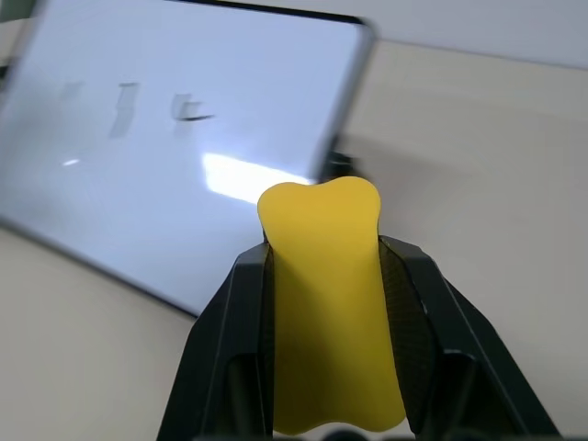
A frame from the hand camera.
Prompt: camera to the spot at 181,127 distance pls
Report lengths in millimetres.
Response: Approximately 228 mm.

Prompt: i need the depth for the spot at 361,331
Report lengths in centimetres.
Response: 8.7 cm or so.

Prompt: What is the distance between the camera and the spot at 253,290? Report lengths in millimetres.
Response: I'd say 70 mm.

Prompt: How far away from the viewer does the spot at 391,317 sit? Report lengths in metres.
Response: It's about 0.083 m away.

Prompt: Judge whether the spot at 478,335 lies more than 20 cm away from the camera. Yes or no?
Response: No

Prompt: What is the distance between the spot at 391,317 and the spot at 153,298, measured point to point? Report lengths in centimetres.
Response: Around 18.1 cm, point to point.

